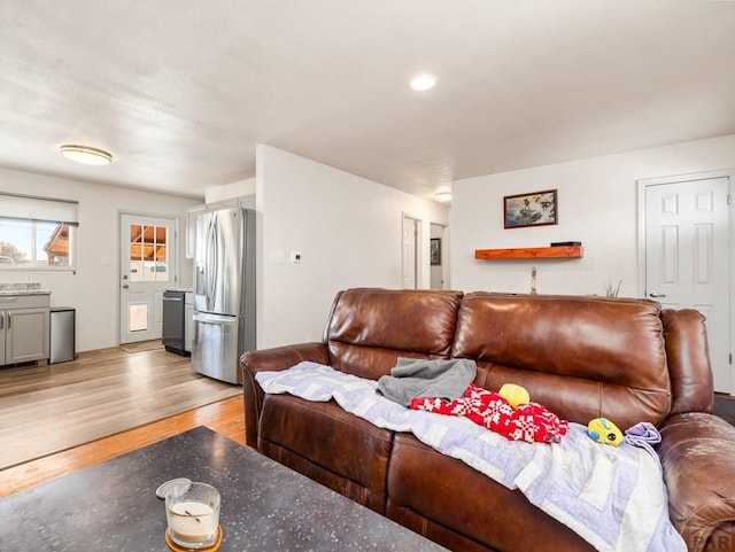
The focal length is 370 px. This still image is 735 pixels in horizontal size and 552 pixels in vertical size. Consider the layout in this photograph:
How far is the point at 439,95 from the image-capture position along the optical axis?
264cm

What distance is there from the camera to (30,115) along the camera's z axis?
115 inches

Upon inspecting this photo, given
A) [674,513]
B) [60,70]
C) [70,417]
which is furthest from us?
[70,417]

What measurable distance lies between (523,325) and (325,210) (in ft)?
9.93

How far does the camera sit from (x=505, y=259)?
461 centimetres

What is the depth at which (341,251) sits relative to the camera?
4594mm

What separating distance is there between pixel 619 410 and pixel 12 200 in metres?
6.36

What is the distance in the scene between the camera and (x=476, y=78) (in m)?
2.42

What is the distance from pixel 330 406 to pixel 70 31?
232cm

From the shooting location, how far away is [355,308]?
97.3 inches

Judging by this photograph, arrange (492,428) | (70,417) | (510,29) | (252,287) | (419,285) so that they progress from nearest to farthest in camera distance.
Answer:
(492,428), (510,29), (70,417), (252,287), (419,285)

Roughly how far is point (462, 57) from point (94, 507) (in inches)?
102

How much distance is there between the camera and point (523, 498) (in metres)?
1.13

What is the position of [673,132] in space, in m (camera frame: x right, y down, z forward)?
(2.73, -1.28, 3.30)

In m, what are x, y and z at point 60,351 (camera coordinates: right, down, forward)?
(-3.77, 0.93, 4.54)

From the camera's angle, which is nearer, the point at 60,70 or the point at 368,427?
the point at 368,427

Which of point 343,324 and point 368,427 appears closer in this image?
point 368,427

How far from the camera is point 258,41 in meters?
2.01

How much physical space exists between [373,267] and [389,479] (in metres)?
3.83

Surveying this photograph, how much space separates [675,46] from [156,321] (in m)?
6.75

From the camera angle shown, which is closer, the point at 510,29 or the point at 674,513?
the point at 674,513

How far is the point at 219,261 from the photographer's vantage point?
3.83 m

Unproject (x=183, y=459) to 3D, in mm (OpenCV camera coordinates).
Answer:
(-637, 635, 1278)
